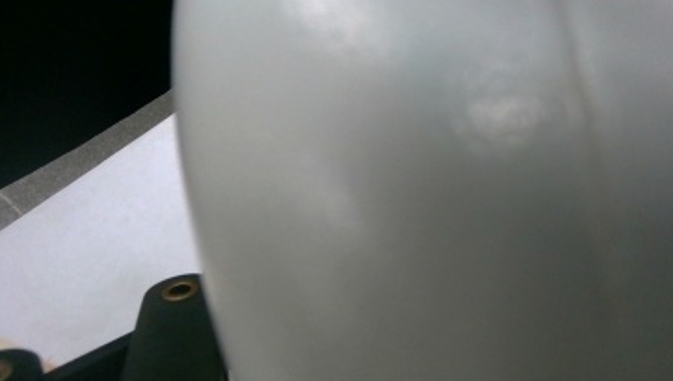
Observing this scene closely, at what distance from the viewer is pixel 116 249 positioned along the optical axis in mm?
371

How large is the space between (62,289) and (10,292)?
43 millimetres

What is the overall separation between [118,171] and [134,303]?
16.4 cm

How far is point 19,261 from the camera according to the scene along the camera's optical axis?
0.371m

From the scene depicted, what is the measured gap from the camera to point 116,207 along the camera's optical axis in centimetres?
40.4

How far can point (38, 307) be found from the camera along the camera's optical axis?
1.114 ft

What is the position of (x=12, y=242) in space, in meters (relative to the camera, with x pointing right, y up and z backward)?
(-0.298, -0.048, -0.385)

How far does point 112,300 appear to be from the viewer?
33.9 centimetres

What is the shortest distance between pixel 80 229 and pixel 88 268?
4.9cm

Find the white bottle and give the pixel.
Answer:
(484, 199)

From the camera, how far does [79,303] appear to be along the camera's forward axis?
1.112ft

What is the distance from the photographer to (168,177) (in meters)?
0.426

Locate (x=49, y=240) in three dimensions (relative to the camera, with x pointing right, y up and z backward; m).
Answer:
(-0.263, -0.046, -0.383)

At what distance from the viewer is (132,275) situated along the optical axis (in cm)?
35.2
